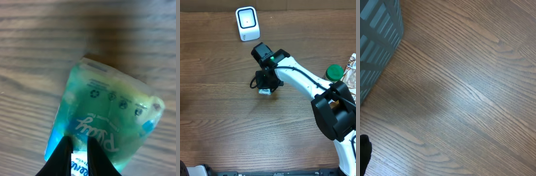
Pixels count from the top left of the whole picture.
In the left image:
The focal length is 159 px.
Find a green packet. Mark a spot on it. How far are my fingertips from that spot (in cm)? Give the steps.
Where the fingertips would meet: at (82, 145), depth ≈ 9.5 cm
Green packet: at (106, 117), depth ≈ 8.7 cm
Forward = object depth - fingertip depth = 8.7 - 9.5 = -0.8 cm
Right of the fingertips ≈ 1.3 cm
Down from the fingertips ≈ -1.8 cm
Straight-line distance = √(forward² + right² + down²) = √((-0.8)² + 1.3² + (-1.8)²) = 2.4 cm
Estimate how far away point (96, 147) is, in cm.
7.7
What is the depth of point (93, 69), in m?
0.090
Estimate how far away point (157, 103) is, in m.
0.096
